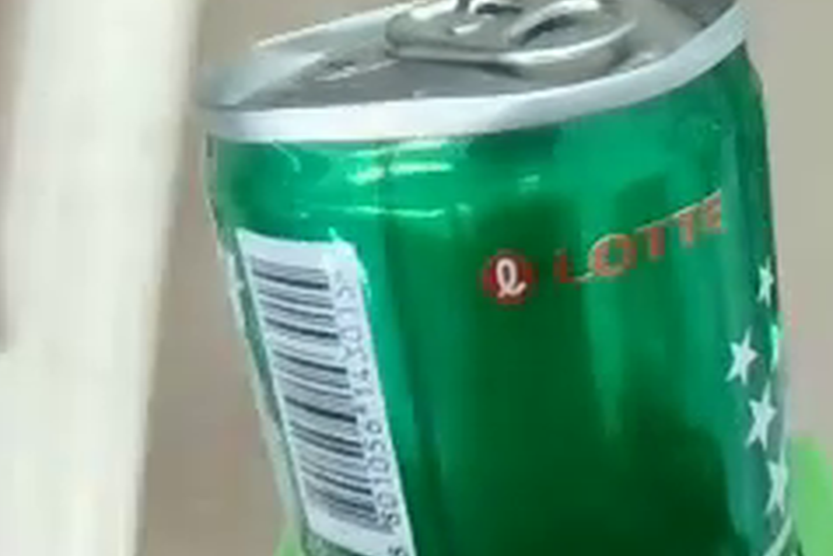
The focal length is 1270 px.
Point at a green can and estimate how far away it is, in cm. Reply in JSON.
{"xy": [491, 194], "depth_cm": 9.4}
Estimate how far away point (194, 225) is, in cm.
44.4
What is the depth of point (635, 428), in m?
0.100
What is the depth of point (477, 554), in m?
0.102
